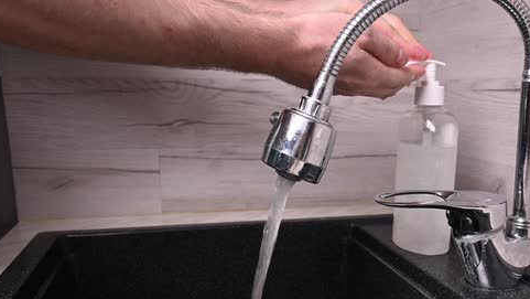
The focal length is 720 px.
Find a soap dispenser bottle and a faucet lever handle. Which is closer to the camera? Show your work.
Soap dispenser bottle: at (425, 166), depth ≈ 81.2 cm
Faucet lever handle: at (456, 206), depth ≈ 70.5 cm
Comparison: 70.5 < 81.2
Answer: faucet lever handle
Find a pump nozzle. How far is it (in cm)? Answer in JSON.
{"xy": [430, 86], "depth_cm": 77.1}
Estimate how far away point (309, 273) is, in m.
0.93
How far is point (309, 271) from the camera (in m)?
0.93
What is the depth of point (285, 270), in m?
0.92
